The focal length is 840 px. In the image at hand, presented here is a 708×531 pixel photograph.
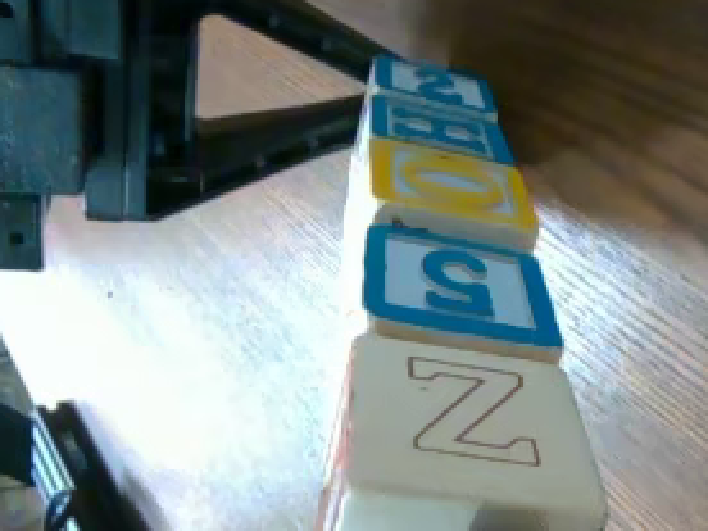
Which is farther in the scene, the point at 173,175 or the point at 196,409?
the point at 196,409

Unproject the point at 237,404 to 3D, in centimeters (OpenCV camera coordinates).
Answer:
(-4.8, 5.9, 37.0)

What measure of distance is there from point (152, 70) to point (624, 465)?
0.465 ft

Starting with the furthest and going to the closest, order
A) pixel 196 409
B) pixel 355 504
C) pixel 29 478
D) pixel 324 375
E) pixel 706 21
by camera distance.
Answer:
pixel 29 478 → pixel 196 409 → pixel 324 375 → pixel 706 21 → pixel 355 504

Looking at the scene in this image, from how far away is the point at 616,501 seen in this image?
19.1 cm

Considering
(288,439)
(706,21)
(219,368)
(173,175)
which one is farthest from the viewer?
(219,368)

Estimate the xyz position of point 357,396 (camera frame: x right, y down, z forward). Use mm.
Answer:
(1, 16, 106)

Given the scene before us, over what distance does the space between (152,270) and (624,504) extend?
1.009 feet

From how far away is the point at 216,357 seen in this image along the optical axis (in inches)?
15.13

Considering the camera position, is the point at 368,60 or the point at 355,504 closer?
the point at 355,504

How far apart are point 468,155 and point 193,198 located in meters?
0.076

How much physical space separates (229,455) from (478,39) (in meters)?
0.233

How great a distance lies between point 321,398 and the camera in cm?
30.7

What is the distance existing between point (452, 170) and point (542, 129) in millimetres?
52

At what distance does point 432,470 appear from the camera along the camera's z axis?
3.73 inches

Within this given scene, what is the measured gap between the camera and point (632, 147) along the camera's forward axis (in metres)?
0.179

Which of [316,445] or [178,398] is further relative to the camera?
[178,398]

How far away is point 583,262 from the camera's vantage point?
0.639 ft

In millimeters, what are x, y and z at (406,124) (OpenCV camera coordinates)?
(12, -30, 179)

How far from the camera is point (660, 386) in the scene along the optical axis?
0.177 m

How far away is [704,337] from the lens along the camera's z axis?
0.167m

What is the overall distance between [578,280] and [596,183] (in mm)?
24

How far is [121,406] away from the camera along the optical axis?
50.3cm
